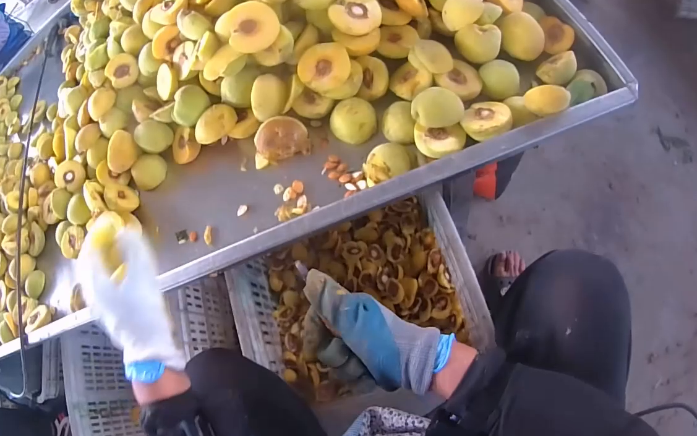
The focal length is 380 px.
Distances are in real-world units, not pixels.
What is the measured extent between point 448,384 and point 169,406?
0.797 feet

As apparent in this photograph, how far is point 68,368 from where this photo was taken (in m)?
0.615

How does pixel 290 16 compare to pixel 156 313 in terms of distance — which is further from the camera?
pixel 290 16

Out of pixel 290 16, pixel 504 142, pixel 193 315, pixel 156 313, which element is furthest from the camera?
pixel 193 315

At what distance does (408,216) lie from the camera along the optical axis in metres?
0.699

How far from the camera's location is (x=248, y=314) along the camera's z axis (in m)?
0.576

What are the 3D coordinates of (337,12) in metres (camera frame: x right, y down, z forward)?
(-0.005, -0.246, 0.411)

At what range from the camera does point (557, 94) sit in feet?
1.161

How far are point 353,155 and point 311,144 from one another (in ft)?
0.198

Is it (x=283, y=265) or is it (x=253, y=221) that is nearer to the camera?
(x=253, y=221)

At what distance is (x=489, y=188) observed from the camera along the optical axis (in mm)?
760

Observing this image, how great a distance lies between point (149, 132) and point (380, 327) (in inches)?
17.01

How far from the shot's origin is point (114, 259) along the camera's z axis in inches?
13.09

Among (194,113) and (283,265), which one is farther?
(283,265)

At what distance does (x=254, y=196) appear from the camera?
1.586ft

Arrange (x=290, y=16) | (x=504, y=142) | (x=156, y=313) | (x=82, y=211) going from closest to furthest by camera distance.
(x=156, y=313)
(x=504, y=142)
(x=290, y=16)
(x=82, y=211)

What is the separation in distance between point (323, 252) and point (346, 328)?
0.412 metres

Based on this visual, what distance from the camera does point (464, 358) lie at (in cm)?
28.9

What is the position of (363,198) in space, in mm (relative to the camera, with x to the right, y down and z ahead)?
(15, -20, 387)

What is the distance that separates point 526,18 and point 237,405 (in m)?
0.566

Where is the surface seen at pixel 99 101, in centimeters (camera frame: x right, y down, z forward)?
(-40.3, -20.3, 51.3)

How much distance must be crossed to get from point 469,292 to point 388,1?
40.9 cm

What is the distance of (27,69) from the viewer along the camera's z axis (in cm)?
91.3
